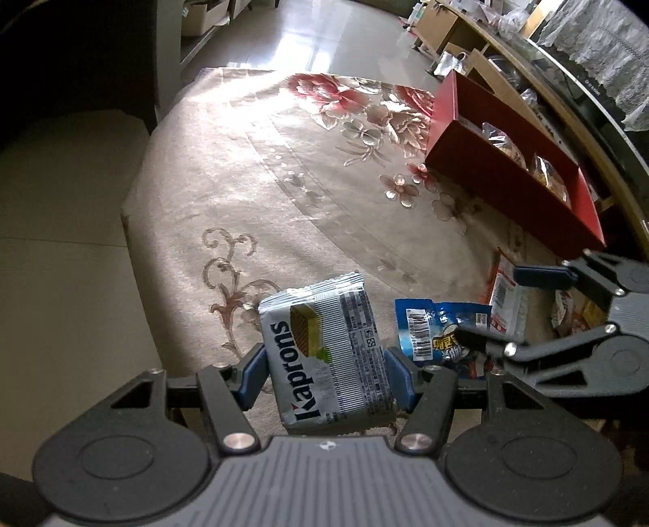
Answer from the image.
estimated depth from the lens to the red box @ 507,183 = 28 cm
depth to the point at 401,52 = 123 cm
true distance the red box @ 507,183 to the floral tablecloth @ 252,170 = 27 cm
